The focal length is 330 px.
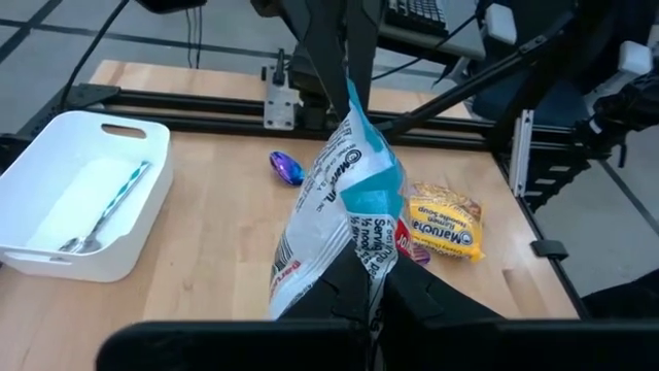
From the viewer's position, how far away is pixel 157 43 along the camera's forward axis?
223.8 cm

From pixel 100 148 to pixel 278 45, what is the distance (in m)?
2.25

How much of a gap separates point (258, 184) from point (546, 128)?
2.042 ft

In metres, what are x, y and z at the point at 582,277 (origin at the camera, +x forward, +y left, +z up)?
(1.572, -1.190, -0.421)

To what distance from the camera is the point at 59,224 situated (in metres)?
0.40

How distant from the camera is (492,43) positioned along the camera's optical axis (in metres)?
1.25

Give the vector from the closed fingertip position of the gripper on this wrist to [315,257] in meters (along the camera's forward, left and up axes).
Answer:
(0.008, 0.016, -0.005)

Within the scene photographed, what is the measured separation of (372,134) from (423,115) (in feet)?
1.62

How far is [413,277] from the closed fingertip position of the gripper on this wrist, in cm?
3.5

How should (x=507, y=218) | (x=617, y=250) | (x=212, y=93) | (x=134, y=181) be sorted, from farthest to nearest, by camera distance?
(x=617, y=250) > (x=212, y=93) > (x=507, y=218) > (x=134, y=181)

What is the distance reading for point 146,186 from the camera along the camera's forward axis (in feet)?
1.50

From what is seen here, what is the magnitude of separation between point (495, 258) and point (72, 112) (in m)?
0.62

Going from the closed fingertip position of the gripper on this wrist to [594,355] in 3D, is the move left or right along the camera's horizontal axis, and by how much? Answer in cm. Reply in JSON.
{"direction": "right", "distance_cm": 1.8}

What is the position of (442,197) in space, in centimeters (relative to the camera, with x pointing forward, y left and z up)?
(50.3, -16.6, -1.2)

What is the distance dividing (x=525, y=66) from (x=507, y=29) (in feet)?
2.91

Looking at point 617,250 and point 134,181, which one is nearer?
point 134,181

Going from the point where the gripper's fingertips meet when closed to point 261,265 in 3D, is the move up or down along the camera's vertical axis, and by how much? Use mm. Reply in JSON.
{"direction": "down", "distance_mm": 78}

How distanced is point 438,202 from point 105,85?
57.1 cm

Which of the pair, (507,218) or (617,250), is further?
(617,250)

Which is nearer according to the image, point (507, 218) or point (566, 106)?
point (507, 218)

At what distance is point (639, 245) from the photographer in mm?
1786

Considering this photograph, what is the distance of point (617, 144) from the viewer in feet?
2.25

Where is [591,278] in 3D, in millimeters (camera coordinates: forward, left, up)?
(1579, -1240, -428)

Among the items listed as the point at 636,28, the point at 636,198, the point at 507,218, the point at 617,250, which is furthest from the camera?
the point at 636,198

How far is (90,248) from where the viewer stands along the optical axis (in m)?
0.38

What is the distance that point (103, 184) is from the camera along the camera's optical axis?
1.462ft

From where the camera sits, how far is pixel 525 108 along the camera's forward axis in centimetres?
58.0
